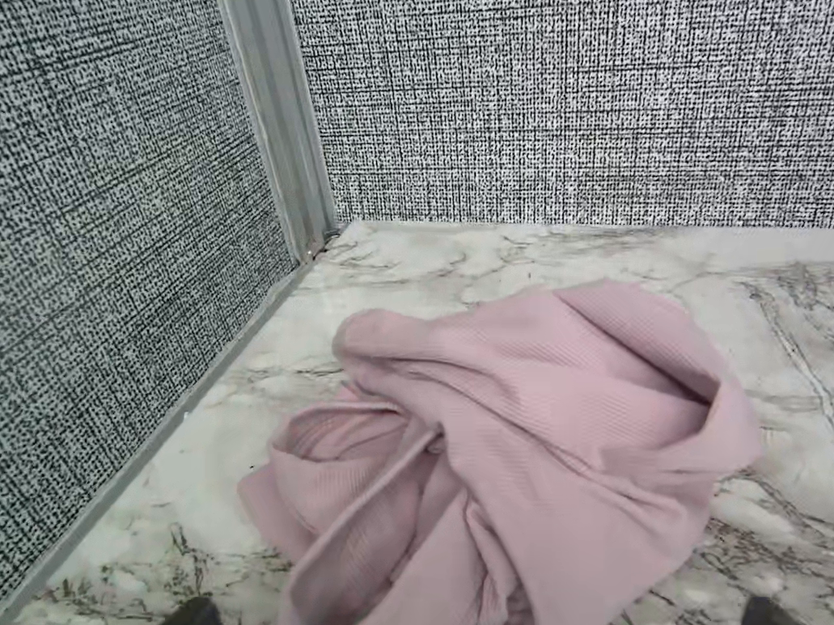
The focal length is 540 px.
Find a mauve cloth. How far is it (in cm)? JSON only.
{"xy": [484, 499], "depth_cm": 18.9}
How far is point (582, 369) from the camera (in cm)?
21.3
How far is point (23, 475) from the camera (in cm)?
29.6
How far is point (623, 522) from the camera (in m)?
0.198
